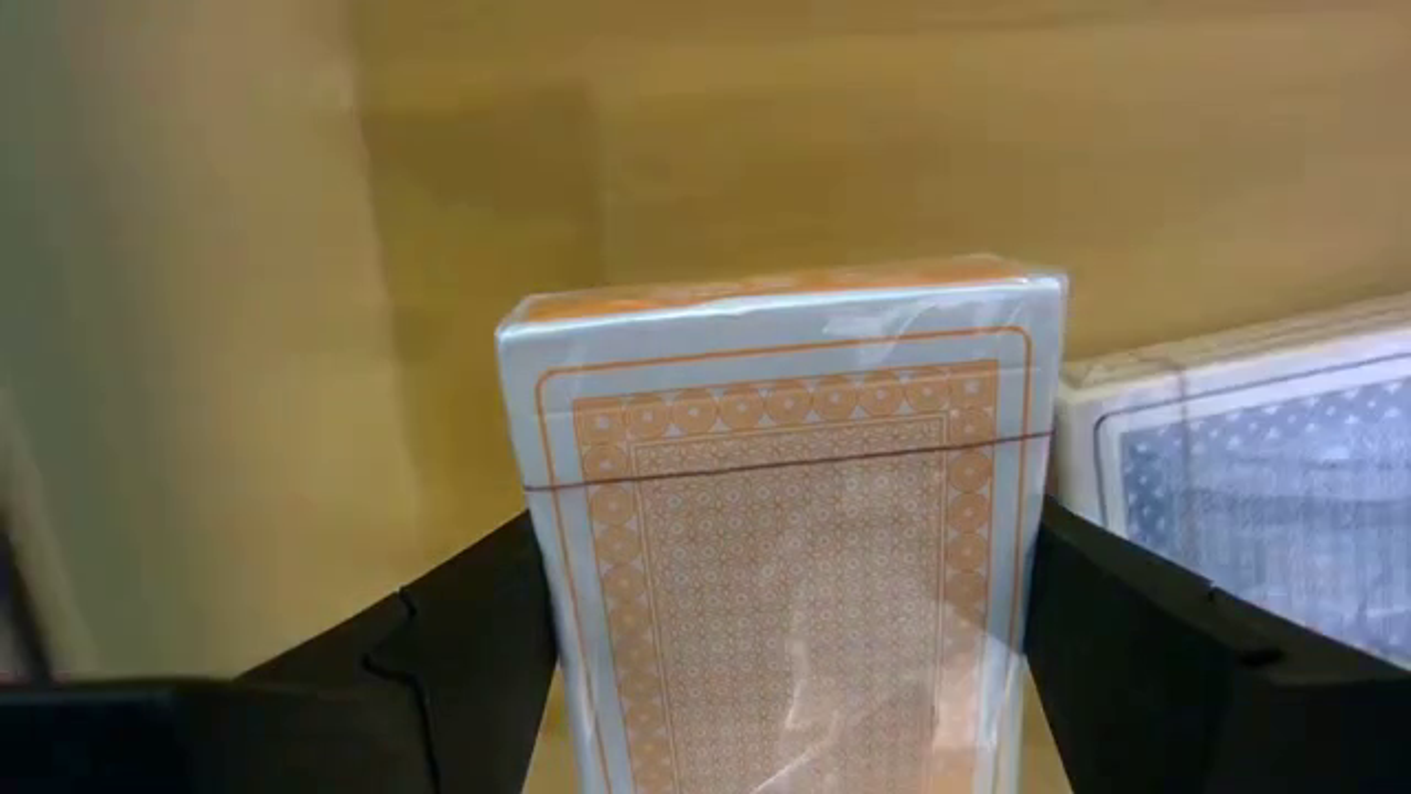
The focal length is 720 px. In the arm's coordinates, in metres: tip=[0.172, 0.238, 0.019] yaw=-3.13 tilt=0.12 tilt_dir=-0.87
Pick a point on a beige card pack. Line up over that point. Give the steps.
Beige card pack: at (796, 519)
Going straight down, the gripper lands at: (777, 528)
Offset right in the image ≈ 0.002 m
Offset up in the image ≈ 0.011 m
Image right, in the arm's axes = (cos(yaw), sin(yaw)) = (cos(-3.13), sin(-3.13)) = (-1.000, -0.012)
Image up, in the arm's axes = (-sin(yaw), cos(yaw)) = (0.012, -1.000)
Move = offset right × image right + offset up × image up = 0.002 × (-1.000, -0.012) + 0.011 × (0.012, -1.000) = (-0.002, -0.011) m
Goal = tip + move = (0.172, 0.238) + (-0.002, -0.011) = (0.170, 0.227) m
Distance to move = √((-0.002)² + (-0.011)²) = 0.011 m
Lined up before the move (within 0.02 m)? 0.011 < 0.02, so yes
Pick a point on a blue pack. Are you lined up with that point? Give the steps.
Blue pack: at (1266, 477)
Going straight down, the gripper lands at: (777, 528)
Offset right in the image ≈ 0.079 m
Offset up in the image ≈ 0.005 m
Image right, in the arm's axes = (cos(yaw), sin(yaw)) = (cos(-3.13), sin(-3.13)) = (-1.000, -0.012)
Image up, in the arm's axes = (-sin(yaw), cos(yaw)) = (0.012, -1.000)
Move = offset right × image right + offset up × image up = 0.079 × (-1.000, -0.012) + 0.005 × (0.012, -1.000) = (-0.079, -0.006) m
Goal = tip + move = (0.172, 0.238) + (-0.079, -0.006) = (0.093, 0.232) m
Distance to move = √((-0.079)² + (-0.006)²) = 0.079 m
Lined up (within 0.02 m)? 0.079 ≥ 0.02, so no
